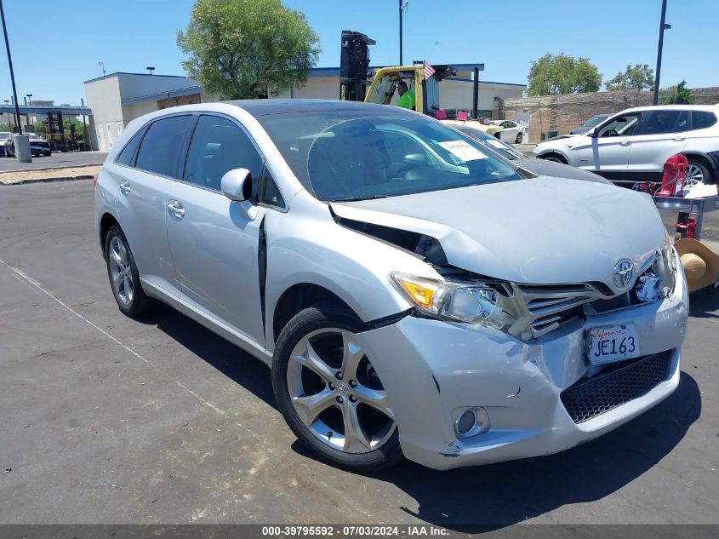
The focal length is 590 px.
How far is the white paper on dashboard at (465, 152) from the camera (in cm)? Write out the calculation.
Opposite edges: (438, 144), (487, 157)
True span ≈ 34.5 cm
Span in pixels = √((487 − 438)² + (157 − 144)²) = 51 px
Depth = focal length × true span ÷ span in pixels = 590 × 34.5 ÷ 51 = 399.1 cm
